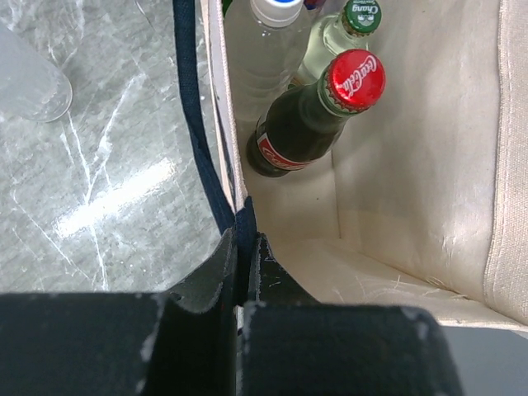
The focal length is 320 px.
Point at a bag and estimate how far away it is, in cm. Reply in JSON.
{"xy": [409, 216], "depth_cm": 24.9}
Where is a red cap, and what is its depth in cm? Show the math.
Pixel: (356, 73)
Endpoints: (352, 49), (361, 109)
Span in pixels = √((361 - 352)² + (109 - 49)²) = 61 px
Actual span ≈ 2.7 cm
Distance from the camera = focal length · actual span / span in pixels = 320 · 2.7 / 61 = 14.2 cm
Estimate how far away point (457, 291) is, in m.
0.194
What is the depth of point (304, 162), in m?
0.240
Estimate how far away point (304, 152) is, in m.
0.222
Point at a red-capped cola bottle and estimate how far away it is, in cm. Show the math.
Pixel: (303, 123)
Endpoints: (291, 89), (338, 136)
Span in pixels = √((338 - 291)² + (136 - 89)²) = 66 px
Actual span ≈ 4.2 cm
Distance from the camera = focal length · actual span / span in pixels = 320 · 4.2 / 66 = 20.4 cm
